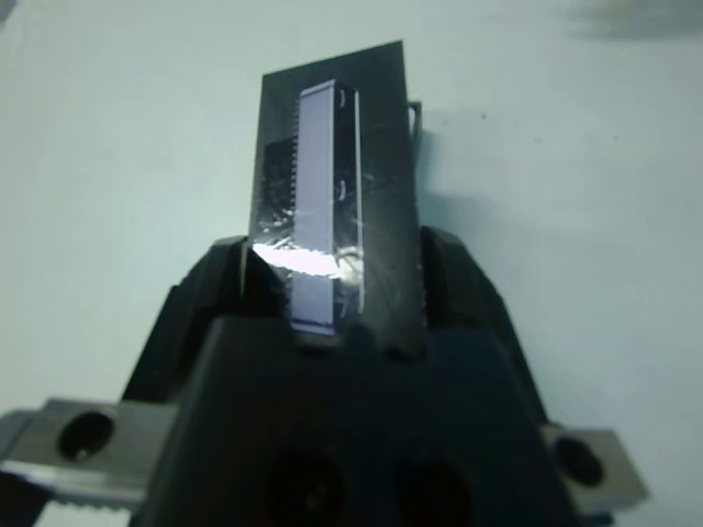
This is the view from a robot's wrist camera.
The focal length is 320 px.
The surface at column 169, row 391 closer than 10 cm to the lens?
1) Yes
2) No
1
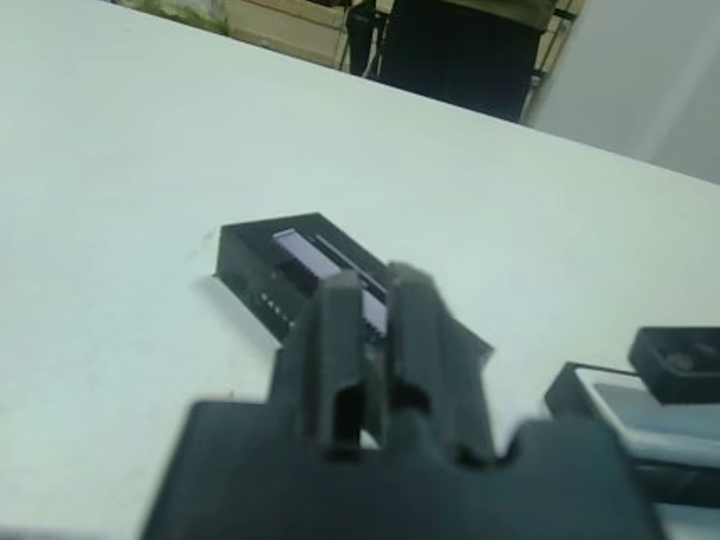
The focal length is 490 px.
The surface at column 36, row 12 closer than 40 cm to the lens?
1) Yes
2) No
2
